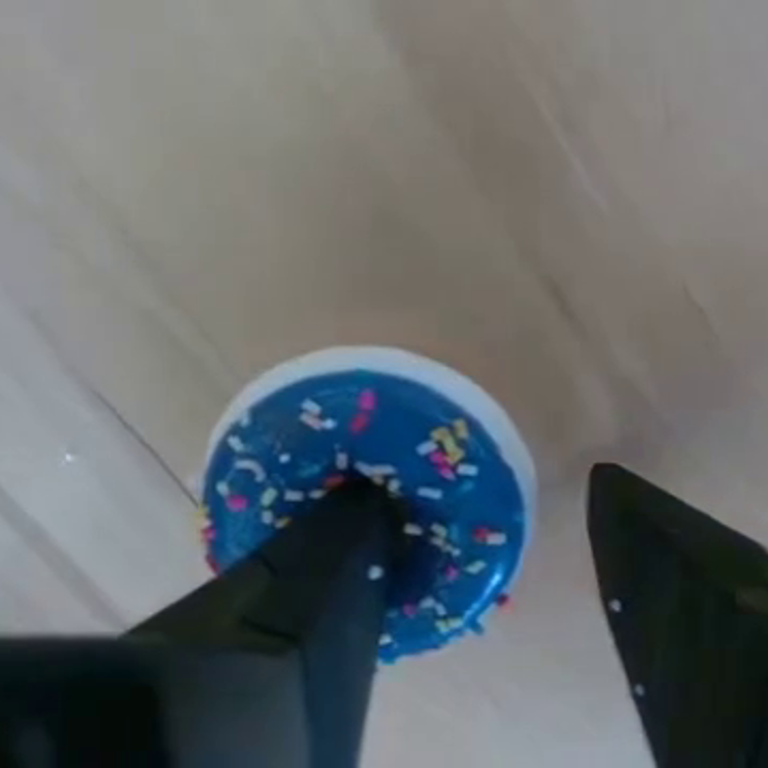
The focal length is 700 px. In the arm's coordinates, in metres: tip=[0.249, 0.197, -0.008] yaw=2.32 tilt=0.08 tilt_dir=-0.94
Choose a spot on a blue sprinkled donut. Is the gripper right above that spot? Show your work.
Blue sprinkled donut: pixel (408, 444)
Going straight down, the gripper lands at: (505, 504)
Gap right in the image ≈ -0.013 m
Gap up in the image ≈ 0.020 m
Image right, in the arm's axes = (cos(yaw), sin(yaw)) = (cos(2.32), sin(2.32)) = (-0.681, 0.732)
Image up, in the arm's axes = (-sin(yaw), cos(yaw)) = (-0.732, -0.681)
Move = gap right × image right + gap up × image up = -0.013 × (-0.681, 0.732) + 0.020 × (-0.732, -0.681) = (-0.006, -0.023) m
Target = tip + move = (0.249, 0.197) + (-0.006, -0.023) = (0.243, 0.174) m
Distance to move = √((-0.006)² + (-0.023)²) = 0.024 m
Lined up (within 0.02 m)? 0.024 ≥ 0.02, so no
